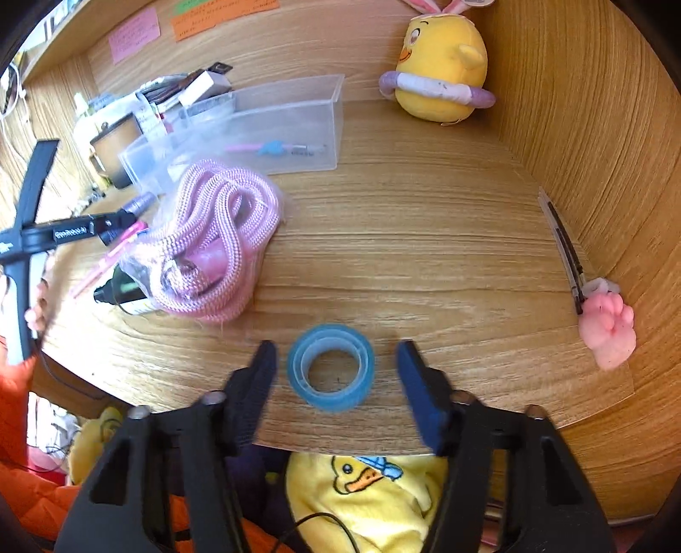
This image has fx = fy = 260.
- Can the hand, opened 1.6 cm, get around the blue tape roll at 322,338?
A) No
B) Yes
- A)
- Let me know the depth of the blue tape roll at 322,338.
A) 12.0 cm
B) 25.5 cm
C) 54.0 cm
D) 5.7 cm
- A)
